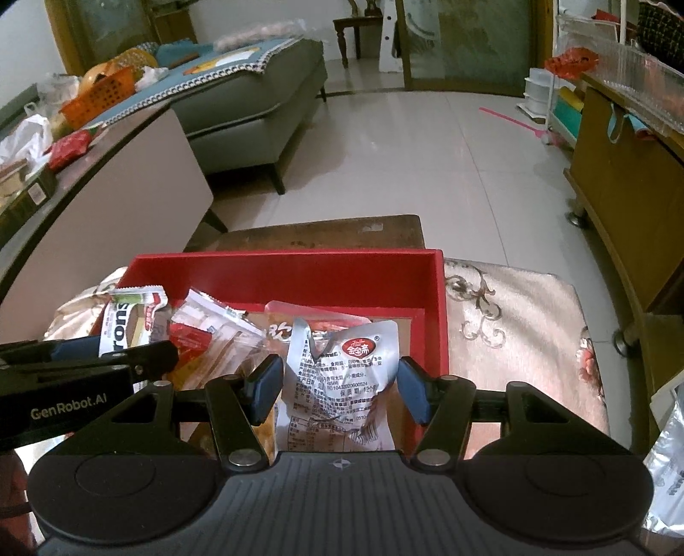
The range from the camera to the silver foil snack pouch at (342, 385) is 134 mm.
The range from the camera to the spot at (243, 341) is 238 mm.
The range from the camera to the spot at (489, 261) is 635 mm.
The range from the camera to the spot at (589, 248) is 600 mm.
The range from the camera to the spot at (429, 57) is 1284 mm.
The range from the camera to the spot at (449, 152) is 942 mm.
